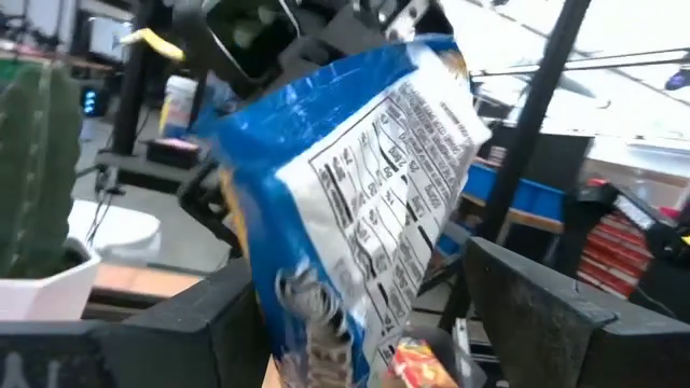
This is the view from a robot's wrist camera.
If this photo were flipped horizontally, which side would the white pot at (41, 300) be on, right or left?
Right.
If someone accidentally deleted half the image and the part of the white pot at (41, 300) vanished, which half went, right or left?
Left.
